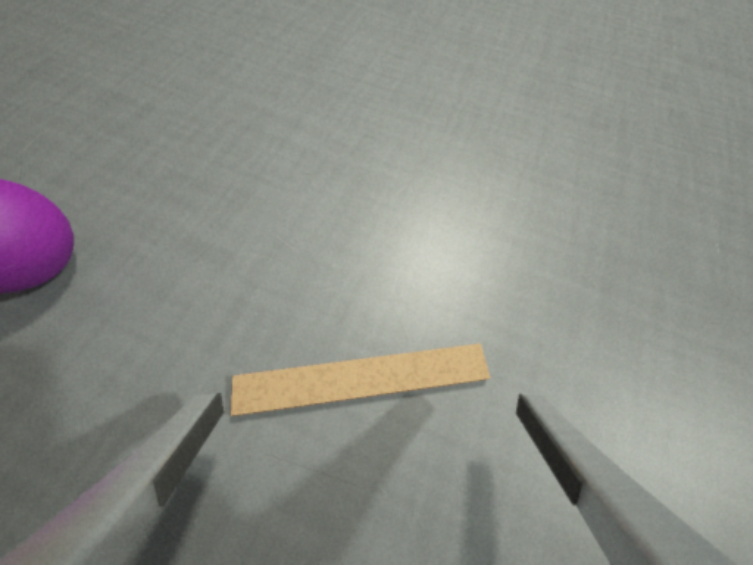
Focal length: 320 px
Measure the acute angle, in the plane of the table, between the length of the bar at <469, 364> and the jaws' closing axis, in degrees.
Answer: 8 deg
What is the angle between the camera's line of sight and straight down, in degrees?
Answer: 25 deg
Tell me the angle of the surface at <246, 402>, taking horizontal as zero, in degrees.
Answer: 0 deg
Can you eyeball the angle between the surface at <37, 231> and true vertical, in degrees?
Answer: 14 deg
